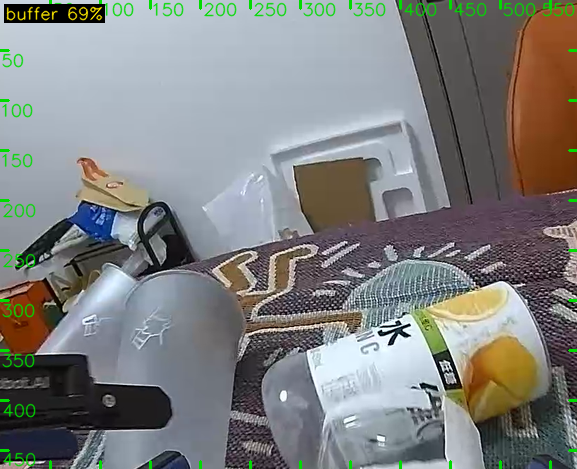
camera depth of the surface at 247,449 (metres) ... 0.28
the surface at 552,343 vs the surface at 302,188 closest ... surface at 552,343
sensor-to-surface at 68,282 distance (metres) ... 2.15
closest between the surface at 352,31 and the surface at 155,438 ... surface at 155,438
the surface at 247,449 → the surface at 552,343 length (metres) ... 0.19
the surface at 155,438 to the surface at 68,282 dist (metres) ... 2.11
